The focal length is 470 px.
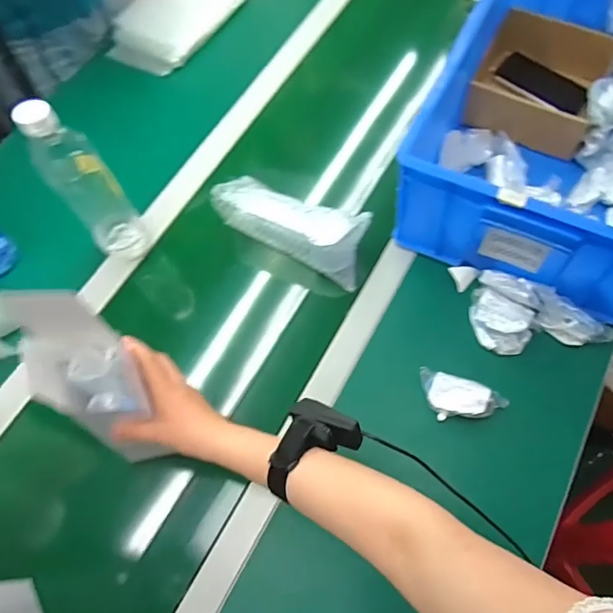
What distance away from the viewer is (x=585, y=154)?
27.16 inches

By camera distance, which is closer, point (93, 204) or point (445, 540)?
point (445, 540)

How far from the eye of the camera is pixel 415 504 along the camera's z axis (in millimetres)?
331

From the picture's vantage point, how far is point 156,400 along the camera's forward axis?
1.543 ft

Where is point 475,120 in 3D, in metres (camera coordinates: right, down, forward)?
(0.269, -0.286, 0.756)

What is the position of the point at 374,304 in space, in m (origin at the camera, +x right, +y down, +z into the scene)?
(0.096, 0.000, 0.645)

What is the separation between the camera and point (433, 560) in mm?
284

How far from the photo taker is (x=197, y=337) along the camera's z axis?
38.02 inches

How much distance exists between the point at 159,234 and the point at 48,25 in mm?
380

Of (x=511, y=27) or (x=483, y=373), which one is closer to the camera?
(x=483, y=373)

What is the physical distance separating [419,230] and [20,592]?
2.037 feet

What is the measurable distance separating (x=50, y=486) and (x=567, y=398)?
824mm

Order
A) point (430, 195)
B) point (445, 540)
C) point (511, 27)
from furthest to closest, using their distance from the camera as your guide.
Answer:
point (511, 27) > point (430, 195) > point (445, 540)

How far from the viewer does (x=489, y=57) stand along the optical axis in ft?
2.750

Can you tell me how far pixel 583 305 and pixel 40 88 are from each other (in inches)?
36.30

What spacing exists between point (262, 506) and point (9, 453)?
372 mm

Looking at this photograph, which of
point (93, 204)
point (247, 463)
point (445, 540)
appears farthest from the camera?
point (93, 204)

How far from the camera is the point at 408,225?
25.69 inches

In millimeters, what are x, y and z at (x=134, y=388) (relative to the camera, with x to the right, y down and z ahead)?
(-162, 82, 474)

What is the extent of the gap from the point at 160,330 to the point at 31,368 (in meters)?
0.421

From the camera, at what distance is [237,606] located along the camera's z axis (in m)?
0.486

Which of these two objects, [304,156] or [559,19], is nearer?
[559,19]

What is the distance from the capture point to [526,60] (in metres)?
0.830
